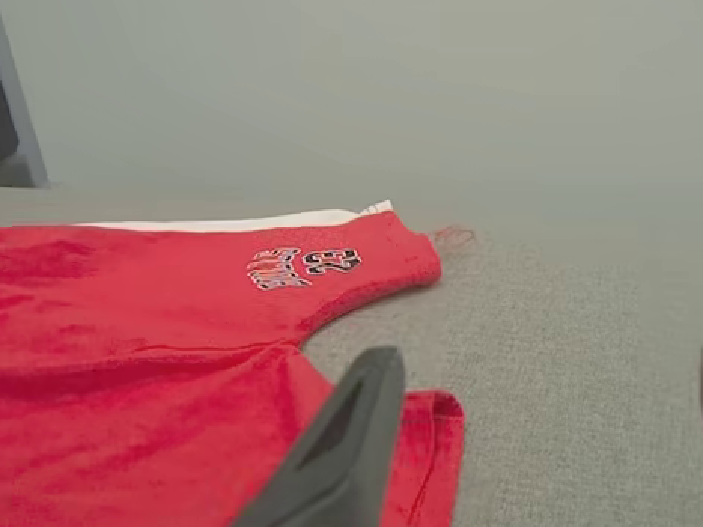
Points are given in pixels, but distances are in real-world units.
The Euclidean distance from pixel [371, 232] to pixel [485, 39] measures 15 in.
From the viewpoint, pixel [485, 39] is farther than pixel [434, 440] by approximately 19 in.
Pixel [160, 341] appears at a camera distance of 15 in.
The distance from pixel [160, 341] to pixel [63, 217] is 10 in.
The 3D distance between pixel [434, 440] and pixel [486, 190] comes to 23 in.
